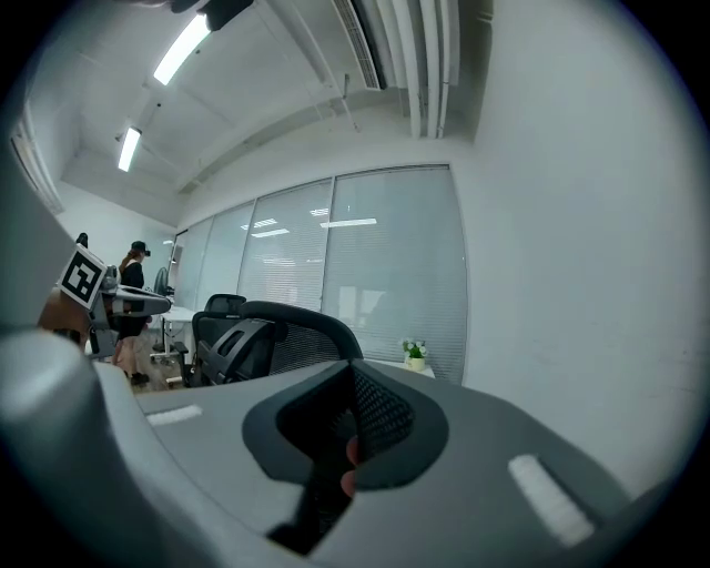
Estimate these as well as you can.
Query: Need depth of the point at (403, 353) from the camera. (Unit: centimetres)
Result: 107.9 cm.
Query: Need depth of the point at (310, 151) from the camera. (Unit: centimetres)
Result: 171.2 cm.
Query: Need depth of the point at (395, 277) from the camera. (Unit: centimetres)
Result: 118.5 cm.
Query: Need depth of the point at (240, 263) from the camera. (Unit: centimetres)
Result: 174.4 cm.
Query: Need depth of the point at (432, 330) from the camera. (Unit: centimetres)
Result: 105.0 cm.
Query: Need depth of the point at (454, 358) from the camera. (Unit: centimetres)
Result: 96.9 cm.
